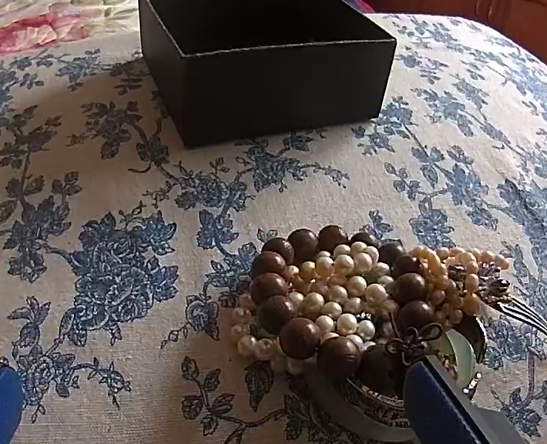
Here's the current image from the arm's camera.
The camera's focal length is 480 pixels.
For this image, determine the depth of the spot at (x=17, y=164).
=> 0.235 m
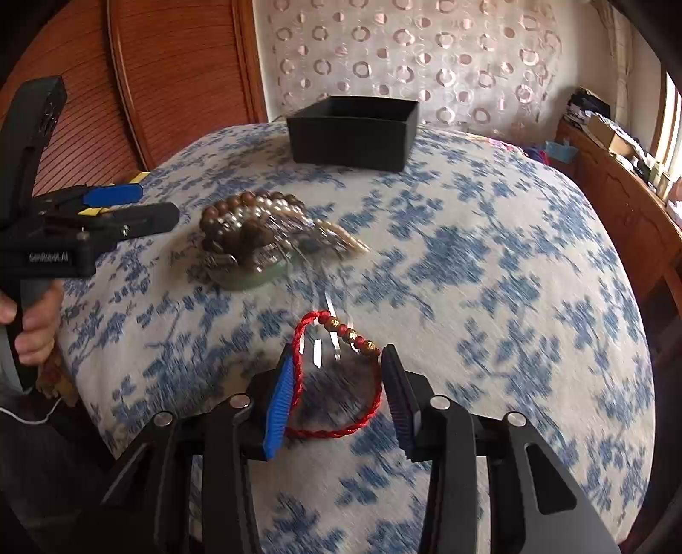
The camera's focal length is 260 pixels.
For this image, determine the depth of the spot at (x=299, y=128).
=> 0.238 m
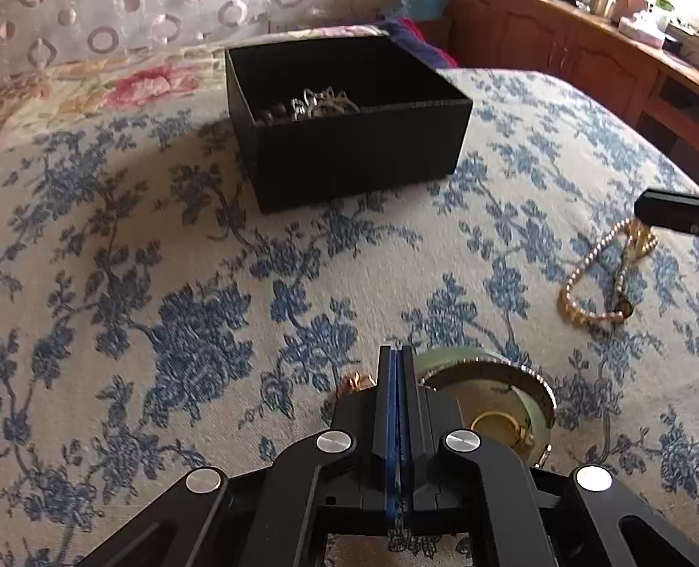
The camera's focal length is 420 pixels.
For this image, determine the depth of the spot at (x=280, y=131).
=> 0.189 m
